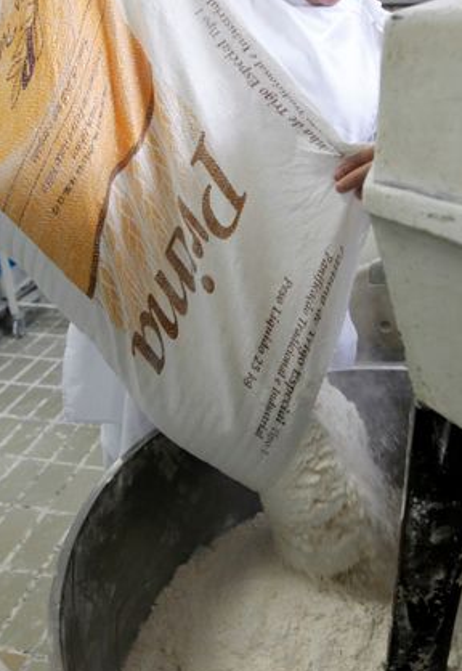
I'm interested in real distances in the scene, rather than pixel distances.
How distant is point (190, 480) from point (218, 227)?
389 millimetres

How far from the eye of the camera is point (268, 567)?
32.7 inches

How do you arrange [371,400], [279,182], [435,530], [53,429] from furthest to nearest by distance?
[53,429] > [371,400] > [279,182] > [435,530]

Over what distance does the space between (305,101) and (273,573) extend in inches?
23.0

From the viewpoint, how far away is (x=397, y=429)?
2.96 ft

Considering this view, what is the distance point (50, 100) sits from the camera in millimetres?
603

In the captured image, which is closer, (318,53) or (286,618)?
(286,618)

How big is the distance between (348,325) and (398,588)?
1.48 ft

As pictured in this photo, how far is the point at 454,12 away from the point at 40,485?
62.9 inches

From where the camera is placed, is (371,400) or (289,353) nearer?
(289,353)

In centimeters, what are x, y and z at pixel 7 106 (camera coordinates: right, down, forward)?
(-22, -22, 63)

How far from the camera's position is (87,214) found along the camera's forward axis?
599 mm

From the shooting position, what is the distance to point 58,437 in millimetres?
1858

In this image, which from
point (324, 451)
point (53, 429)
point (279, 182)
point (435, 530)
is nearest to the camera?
point (435, 530)

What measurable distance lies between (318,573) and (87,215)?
503 millimetres

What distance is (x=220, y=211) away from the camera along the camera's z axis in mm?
608

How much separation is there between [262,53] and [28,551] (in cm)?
124

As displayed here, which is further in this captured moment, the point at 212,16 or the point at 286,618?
the point at 286,618

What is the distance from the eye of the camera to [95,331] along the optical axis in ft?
2.13

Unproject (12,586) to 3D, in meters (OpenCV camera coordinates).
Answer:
(-0.45, 0.52, 1.36)

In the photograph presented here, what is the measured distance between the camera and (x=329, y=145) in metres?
0.59

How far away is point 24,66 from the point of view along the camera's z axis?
628 mm

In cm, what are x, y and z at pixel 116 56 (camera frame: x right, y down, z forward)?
(-11, -27, 61)
